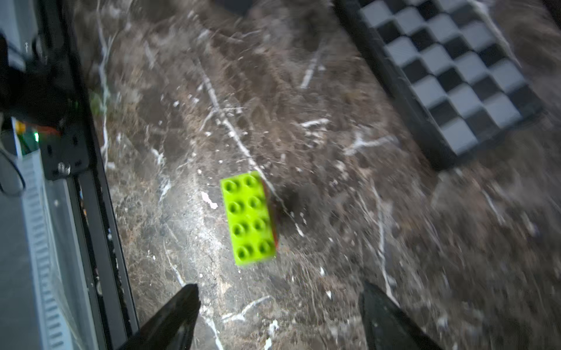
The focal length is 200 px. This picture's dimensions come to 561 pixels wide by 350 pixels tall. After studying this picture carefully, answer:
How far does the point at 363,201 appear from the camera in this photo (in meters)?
0.272

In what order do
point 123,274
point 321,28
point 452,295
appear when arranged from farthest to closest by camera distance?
point 321,28, point 123,274, point 452,295

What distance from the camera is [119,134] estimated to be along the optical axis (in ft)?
0.988

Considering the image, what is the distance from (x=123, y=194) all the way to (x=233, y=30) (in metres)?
0.289

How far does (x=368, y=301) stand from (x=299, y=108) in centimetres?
25.4

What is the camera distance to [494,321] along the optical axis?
247 millimetres

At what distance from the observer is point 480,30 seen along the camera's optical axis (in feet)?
0.864

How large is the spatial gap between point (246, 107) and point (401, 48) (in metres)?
0.225

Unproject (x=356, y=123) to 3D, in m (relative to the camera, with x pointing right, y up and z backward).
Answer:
(0.114, 0.077, -0.286)

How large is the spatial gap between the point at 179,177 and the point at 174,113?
0.307 ft

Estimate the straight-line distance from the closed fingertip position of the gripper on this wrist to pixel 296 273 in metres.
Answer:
0.184

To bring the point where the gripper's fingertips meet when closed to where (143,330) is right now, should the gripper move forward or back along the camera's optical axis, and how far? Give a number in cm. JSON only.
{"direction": "back", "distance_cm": 2.9}

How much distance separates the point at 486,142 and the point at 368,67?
17.7cm

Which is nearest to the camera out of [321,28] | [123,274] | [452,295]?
[452,295]

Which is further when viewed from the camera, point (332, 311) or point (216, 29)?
point (216, 29)

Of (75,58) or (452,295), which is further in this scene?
(75,58)

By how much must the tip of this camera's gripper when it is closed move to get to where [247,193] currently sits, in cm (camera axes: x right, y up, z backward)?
(-2.5, 4.1, -5.9)

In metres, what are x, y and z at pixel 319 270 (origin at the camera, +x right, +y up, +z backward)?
(0.056, -0.113, -0.264)

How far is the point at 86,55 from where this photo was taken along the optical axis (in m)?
0.320

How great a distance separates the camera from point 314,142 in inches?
11.24

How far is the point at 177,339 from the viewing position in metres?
0.078

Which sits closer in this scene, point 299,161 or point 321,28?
point 299,161

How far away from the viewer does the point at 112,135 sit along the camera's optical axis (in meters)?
0.301

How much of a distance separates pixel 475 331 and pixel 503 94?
283mm

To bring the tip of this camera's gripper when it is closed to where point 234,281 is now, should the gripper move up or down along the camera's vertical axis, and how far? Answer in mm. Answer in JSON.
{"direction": "down", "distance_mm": 78}

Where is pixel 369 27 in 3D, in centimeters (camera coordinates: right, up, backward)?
(12.7, 19.8, -27.2)

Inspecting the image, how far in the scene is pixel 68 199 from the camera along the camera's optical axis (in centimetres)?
29.0
